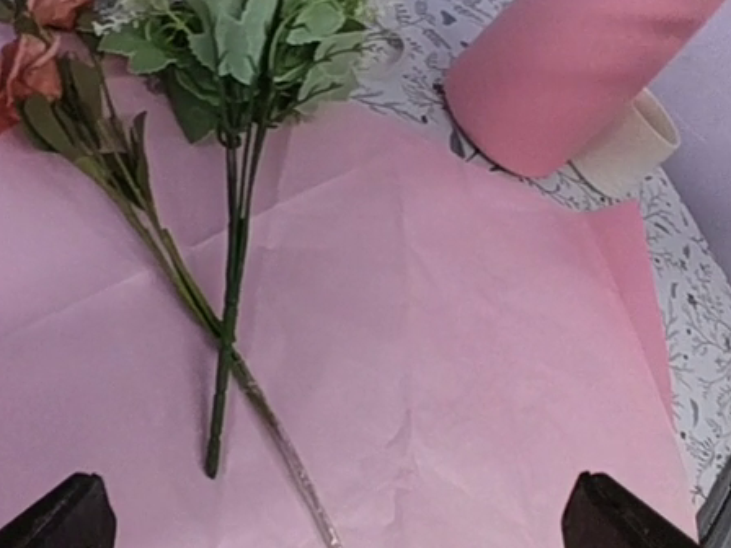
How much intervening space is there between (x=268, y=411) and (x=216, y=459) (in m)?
0.03

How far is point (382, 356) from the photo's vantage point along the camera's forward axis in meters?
0.28

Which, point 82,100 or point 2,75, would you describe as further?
point 82,100

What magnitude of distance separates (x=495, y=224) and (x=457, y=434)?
0.16 meters

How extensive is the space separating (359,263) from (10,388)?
0.604 ft

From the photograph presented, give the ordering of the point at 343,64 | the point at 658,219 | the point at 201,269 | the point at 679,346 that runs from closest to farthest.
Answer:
1. the point at 201,269
2. the point at 343,64
3. the point at 679,346
4. the point at 658,219

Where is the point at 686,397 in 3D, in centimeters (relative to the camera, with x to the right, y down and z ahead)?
(27.9, 11.1, 42.3)

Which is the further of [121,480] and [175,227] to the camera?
[175,227]

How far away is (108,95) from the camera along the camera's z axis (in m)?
0.24

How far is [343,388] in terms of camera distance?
25.9 cm

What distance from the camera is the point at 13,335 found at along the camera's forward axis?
19.1 centimetres

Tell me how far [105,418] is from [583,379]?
0.30 meters

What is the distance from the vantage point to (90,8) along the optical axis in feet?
0.82

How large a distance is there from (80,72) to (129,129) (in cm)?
3.8

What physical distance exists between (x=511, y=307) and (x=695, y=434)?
23.0 centimetres

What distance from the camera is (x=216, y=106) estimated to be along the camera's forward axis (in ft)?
0.86

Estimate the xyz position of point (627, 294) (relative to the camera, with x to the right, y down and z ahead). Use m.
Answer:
(0.216, 0.019, 0.426)

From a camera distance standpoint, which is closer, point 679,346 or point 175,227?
point 175,227

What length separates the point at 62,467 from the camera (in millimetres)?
180

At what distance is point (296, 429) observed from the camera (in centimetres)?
23.8

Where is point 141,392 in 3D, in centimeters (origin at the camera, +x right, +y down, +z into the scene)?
(-9.0, 4.9, 21.1)

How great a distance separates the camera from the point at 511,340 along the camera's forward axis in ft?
1.10

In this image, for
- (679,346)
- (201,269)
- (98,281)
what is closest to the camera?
(98,281)
